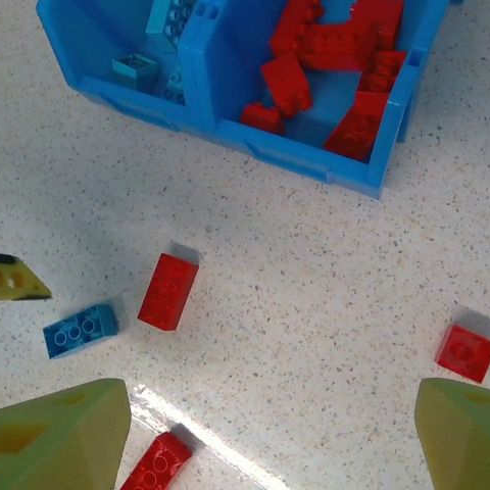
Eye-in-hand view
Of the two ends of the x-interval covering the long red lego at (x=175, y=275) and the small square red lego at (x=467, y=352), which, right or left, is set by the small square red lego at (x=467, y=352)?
right
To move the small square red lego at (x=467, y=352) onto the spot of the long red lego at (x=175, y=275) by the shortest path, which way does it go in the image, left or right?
left
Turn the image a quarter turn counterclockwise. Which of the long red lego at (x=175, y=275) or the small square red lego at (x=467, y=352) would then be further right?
the small square red lego
